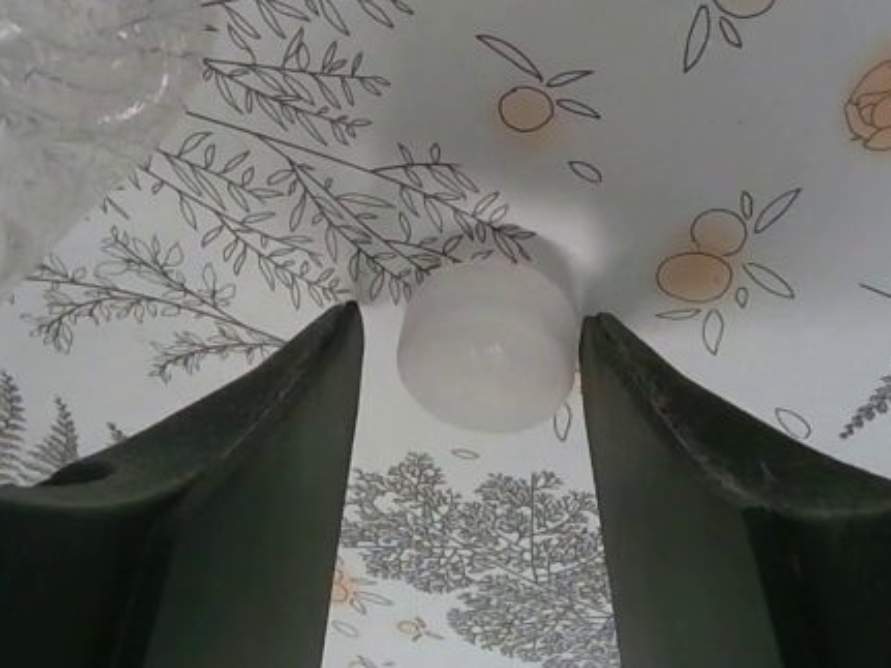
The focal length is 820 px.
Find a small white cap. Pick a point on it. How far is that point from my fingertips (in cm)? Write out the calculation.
Where the fingertips would meet: pixel (467, 325), depth ≈ 14.9 cm
Small white cap: pixel (488, 340), depth ≈ 13.8 cm
Ahead = object depth − fingertip depth = 13.8 − 14.9 = -1.1 cm
Right of the fingertips ≈ 0.4 cm
Down from the fingertips ≈ 0.1 cm
Straight-line distance = √(ahead² + right² + down²) = √((-1.1)² + 0.4² + 0.1²) = 1.2 cm
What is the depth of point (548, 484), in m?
0.18
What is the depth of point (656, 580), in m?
0.09
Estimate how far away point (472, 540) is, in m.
0.19
